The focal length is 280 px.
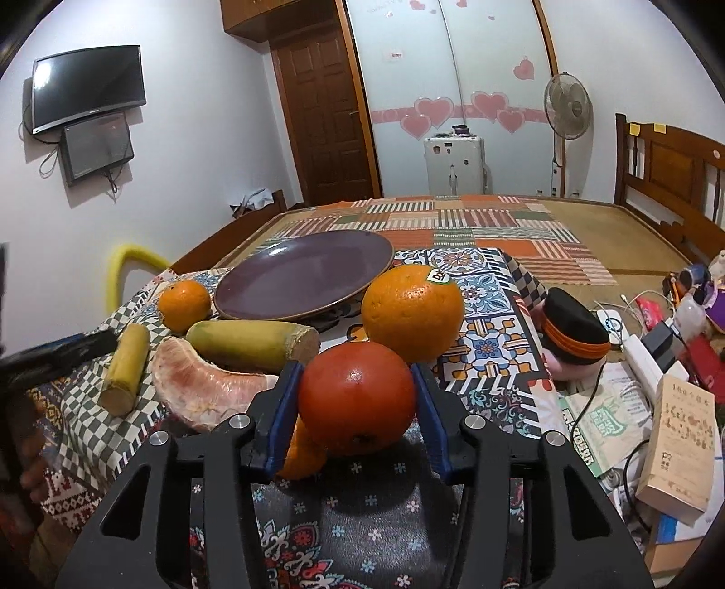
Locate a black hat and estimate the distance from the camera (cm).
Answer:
[573,338], 27.1 cm

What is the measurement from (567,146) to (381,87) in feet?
4.658

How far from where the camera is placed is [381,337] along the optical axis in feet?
0.536

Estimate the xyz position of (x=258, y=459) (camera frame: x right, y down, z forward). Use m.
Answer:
(-0.026, 0.043, 0.064)

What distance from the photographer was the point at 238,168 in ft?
6.249

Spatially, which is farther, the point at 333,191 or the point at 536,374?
the point at 333,191

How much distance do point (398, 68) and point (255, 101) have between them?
1.353 m

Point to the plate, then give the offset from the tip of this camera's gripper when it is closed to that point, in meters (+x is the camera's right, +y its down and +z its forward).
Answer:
(304, 274), offset (-0.056, -0.065, 0.176)

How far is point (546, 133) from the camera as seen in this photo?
1.415 meters

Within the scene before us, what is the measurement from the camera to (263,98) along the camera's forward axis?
6.939ft

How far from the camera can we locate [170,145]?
1.226 meters

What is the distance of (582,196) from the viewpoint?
1362mm

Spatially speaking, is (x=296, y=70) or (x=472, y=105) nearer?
(x=472, y=105)

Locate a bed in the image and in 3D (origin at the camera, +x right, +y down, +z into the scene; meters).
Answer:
(499,227), at (0.474, -0.241, 0.810)

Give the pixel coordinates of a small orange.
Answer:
(302, 453)

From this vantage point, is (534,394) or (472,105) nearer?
(534,394)

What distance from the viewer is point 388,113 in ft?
5.596

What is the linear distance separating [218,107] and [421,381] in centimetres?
234.9

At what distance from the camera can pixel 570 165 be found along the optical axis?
137.5 cm

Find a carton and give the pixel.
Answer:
[684, 435]

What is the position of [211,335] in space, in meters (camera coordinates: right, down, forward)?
(-0.107, 0.026, 0.189)

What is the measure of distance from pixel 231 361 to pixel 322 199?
285.6 centimetres

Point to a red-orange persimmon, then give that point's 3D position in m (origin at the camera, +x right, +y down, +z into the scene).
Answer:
(357,399), at (0.001, 0.033, 0.091)
